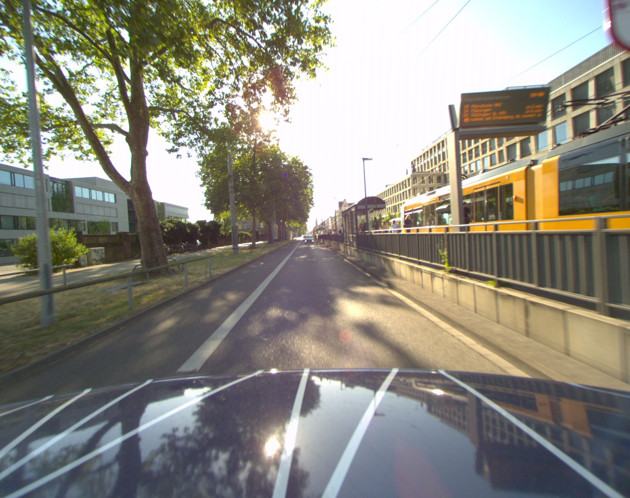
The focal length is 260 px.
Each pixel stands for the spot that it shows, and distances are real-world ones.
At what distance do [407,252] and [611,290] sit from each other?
5035 mm

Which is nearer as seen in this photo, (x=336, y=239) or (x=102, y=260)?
(x=102, y=260)

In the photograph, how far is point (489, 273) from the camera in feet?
13.8

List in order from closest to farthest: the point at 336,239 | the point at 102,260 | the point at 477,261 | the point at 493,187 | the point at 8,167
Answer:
1. the point at 477,261
2. the point at 493,187
3. the point at 102,260
4. the point at 336,239
5. the point at 8,167

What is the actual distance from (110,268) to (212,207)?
11961 millimetres

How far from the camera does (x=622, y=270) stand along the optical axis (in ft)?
7.88

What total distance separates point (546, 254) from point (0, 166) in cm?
6770

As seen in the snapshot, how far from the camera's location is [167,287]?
8487 mm

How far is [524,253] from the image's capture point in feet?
11.3

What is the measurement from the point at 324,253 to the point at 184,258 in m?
11.9

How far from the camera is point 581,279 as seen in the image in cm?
278

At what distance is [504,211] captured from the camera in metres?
10.1

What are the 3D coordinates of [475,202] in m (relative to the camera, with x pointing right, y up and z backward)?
(7.06, 2.05, -11.71)

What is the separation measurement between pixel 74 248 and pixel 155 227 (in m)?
9.28

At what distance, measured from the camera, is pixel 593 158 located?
22.3 ft

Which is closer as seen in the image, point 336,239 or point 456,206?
point 456,206

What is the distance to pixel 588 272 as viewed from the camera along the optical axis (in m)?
2.70

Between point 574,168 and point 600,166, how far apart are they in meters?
0.60

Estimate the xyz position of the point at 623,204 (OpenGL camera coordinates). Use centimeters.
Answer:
(726, 106, -636)

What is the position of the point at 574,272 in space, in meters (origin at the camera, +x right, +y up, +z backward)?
(2.72, -0.24, -2.84)

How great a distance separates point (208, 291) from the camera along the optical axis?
815 centimetres

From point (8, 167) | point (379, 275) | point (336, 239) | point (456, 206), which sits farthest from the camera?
point (8, 167)
